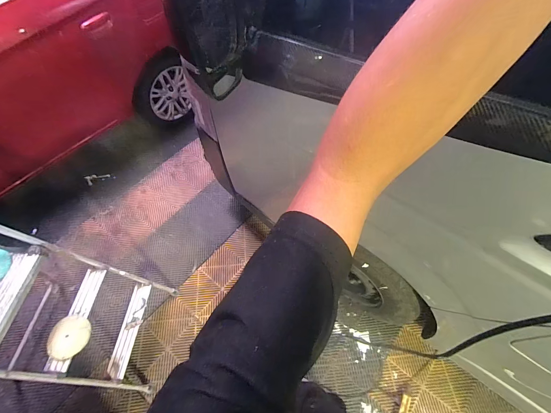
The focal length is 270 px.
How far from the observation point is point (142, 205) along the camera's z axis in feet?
5.909

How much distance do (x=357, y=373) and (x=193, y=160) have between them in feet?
5.369

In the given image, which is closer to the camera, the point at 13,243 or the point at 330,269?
the point at 330,269

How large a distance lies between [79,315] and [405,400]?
1408mm

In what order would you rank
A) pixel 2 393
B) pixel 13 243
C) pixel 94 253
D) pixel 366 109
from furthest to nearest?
pixel 94 253 → pixel 2 393 → pixel 13 243 → pixel 366 109

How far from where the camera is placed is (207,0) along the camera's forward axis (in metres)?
0.466

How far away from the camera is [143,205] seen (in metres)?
1.802

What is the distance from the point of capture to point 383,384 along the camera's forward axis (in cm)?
128.7

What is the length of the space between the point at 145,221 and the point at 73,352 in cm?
94.0

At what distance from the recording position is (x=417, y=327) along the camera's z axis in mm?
1411

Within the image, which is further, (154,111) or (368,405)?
(154,111)

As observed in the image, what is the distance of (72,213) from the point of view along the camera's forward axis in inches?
69.79

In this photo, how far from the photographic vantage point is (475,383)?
4.305ft

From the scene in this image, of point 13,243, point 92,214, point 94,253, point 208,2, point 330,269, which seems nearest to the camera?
point 330,269

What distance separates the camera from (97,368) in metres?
1.222

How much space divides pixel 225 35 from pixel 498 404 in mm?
1827

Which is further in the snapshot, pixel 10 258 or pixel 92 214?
pixel 92 214

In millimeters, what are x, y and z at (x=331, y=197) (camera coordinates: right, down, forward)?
(40, -7, 196)

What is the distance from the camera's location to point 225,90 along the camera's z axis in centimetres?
58.8

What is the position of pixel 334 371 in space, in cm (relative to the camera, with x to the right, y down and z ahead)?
(28.3, 79.6, 132.8)

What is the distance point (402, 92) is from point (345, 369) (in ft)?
4.824

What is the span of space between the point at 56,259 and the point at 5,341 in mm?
389

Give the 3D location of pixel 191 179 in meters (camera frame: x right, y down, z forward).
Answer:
(-0.579, -0.184, 1.901)
